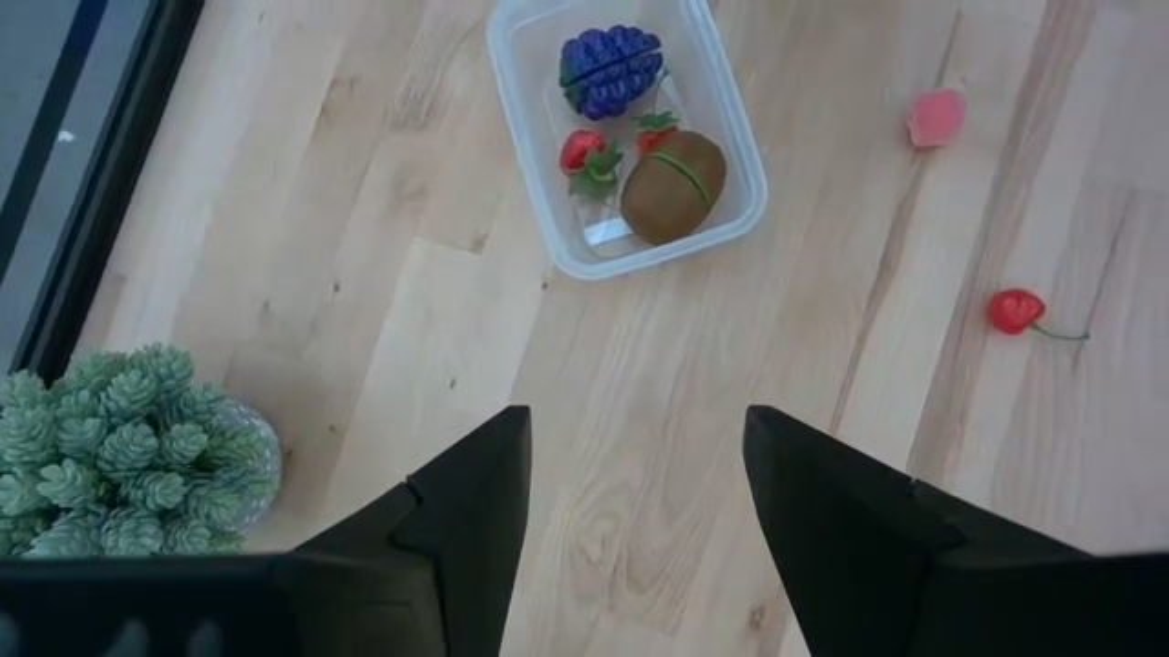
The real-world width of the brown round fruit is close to 5 centimeters.
